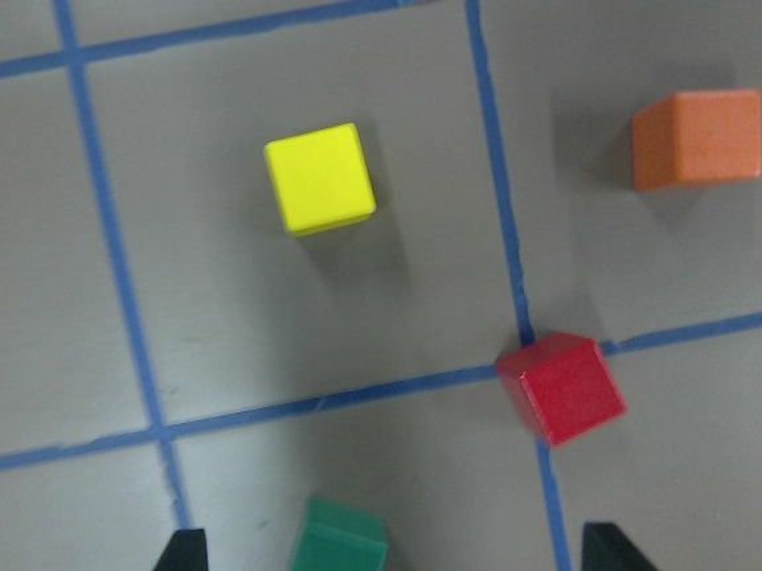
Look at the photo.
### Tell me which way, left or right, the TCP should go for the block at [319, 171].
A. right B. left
B.

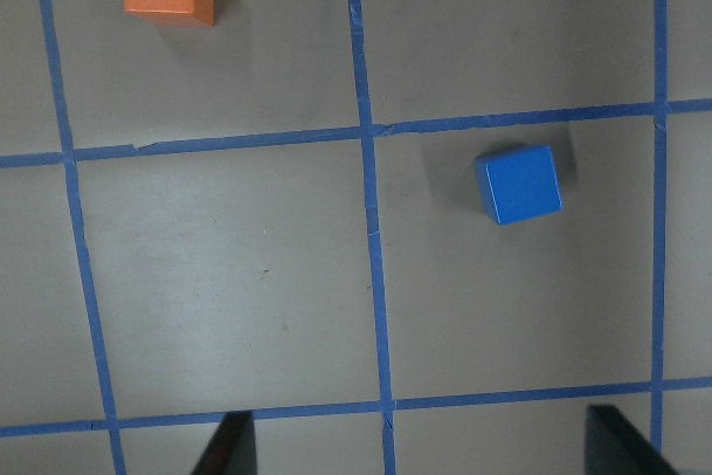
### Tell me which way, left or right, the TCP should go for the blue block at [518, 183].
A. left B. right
B.

